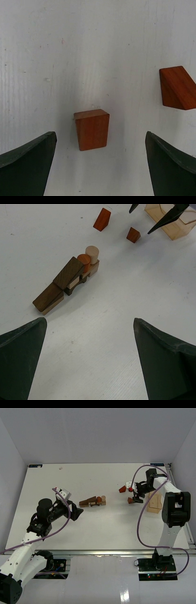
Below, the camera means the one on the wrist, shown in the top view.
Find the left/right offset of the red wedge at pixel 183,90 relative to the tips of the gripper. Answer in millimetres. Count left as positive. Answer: -83
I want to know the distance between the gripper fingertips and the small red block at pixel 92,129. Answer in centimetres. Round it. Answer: 2
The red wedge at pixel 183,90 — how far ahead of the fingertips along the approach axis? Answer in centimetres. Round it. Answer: 6
